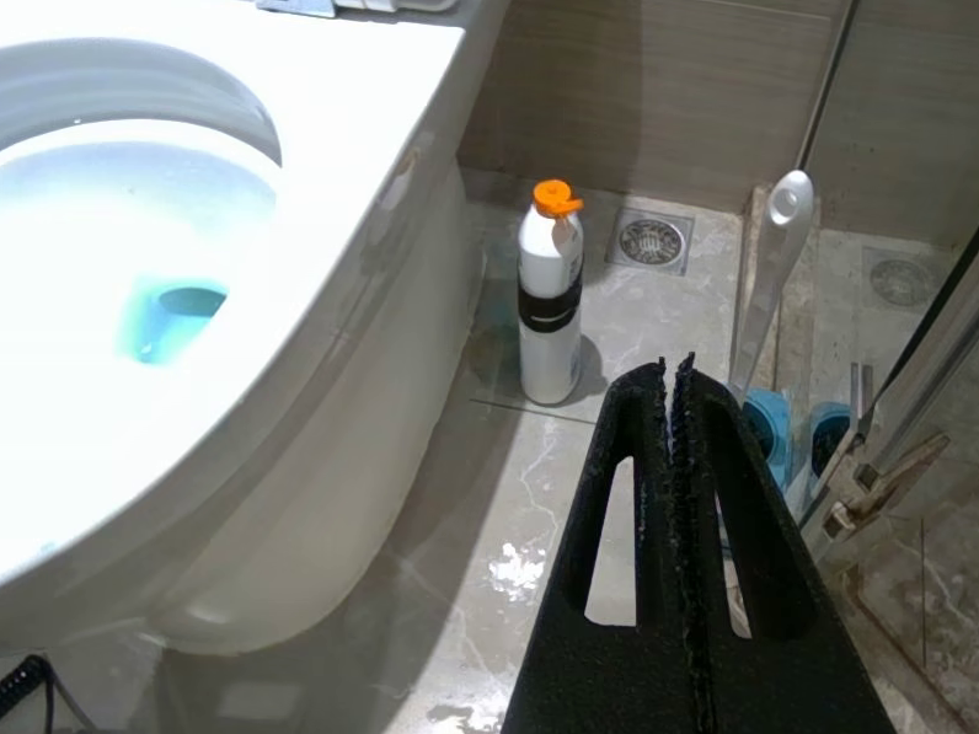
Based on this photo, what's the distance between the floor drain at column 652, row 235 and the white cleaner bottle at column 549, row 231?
The distance from the floor drain at column 652, row 235 to the white cleaner bottle at column 549, row 231 is 37.4 cm.

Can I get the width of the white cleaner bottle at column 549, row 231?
Side to side, the width of the white cleaner bottle at column 549, row 231 is about 5.8 cm.

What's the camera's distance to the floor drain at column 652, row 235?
The camera is separated from the floor drain at column 652, row 235 by 102.1 cm.

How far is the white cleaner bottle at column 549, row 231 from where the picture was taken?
The white cleaner bottle at column 549, row 231 lies at roughly 67.6 cm from the camera.

